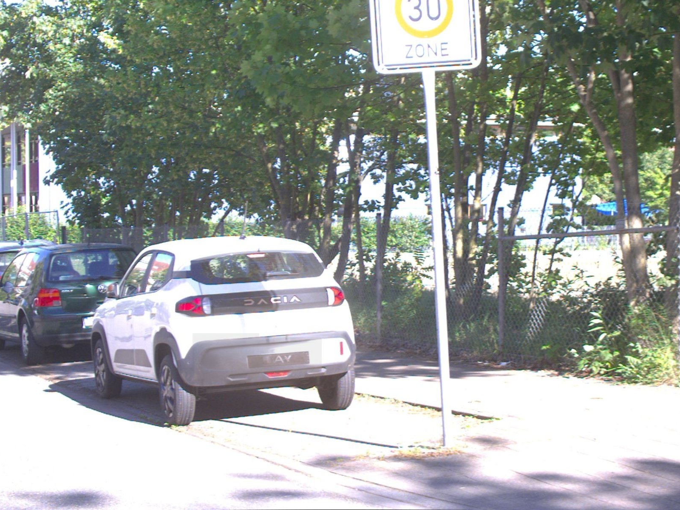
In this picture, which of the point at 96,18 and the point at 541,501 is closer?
the point at 541,501

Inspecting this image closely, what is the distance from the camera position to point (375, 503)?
26.7 ft

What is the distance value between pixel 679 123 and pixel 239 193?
14.4 meters

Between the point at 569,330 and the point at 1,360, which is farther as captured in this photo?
the point at 1,360

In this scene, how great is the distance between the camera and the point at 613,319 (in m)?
12.9

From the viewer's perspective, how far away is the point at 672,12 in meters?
11.3

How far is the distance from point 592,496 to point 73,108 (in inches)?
957

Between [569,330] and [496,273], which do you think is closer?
[569,330]

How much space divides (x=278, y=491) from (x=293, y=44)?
8.72m

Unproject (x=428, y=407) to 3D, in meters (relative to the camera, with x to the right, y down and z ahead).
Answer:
(0.72, 1.24, 11.89)

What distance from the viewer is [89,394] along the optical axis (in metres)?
14.6

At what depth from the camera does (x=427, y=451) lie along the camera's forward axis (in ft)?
30.9

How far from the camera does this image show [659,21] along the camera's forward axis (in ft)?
38.6

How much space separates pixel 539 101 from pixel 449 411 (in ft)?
32.0

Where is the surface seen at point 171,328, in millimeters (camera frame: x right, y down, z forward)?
(-1368, 590, 11821)

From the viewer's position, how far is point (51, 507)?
820 centimetres

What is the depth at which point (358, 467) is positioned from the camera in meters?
9.23

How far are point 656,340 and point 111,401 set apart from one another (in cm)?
517

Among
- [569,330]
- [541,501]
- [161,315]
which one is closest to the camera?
[541,501]

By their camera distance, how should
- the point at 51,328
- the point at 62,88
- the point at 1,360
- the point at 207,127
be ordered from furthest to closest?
1. the point at 62,88
2. the point at 207,127
3. the point at 1,360
4. the point at 51,328

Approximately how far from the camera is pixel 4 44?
2992 cm

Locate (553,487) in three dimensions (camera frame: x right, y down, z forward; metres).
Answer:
(1.22, 1.32, 8.33)

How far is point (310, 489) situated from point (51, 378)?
27.4 ft
